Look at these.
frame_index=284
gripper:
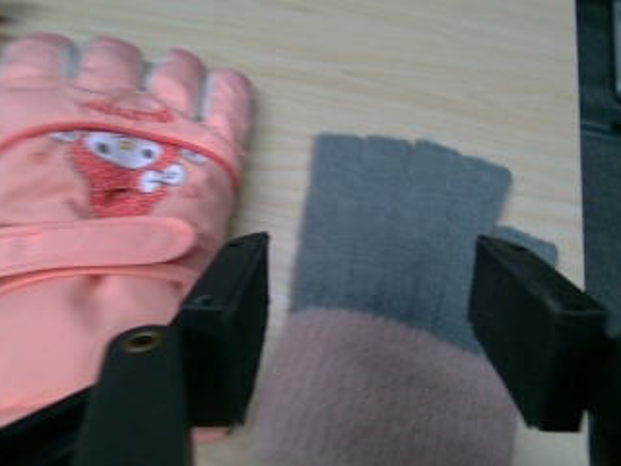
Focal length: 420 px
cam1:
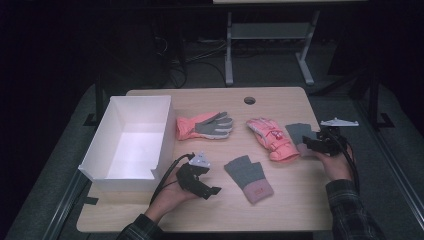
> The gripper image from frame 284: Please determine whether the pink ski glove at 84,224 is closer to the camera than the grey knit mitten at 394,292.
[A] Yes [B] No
A
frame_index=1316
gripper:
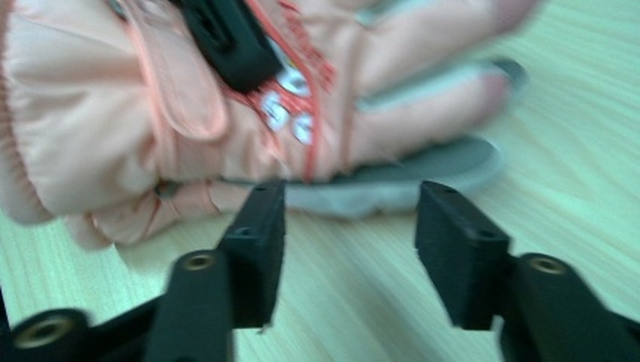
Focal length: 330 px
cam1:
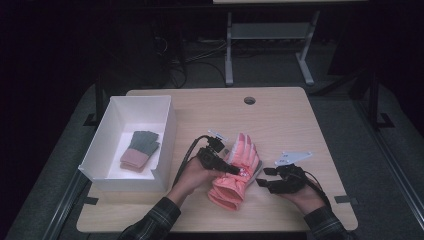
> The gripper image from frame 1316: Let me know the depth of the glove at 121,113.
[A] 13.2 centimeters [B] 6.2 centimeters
A
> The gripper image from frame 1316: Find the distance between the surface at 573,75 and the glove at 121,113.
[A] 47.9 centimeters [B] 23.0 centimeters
B
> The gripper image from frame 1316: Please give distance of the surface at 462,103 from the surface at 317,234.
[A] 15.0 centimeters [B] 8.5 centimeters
B
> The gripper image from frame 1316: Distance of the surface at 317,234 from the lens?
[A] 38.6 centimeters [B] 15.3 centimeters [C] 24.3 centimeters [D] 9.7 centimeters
B
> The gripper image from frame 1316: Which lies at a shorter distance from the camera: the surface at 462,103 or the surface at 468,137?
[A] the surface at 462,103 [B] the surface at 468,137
A
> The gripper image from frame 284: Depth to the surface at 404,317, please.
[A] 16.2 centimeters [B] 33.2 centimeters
A
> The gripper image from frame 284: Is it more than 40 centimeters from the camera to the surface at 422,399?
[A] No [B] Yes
A
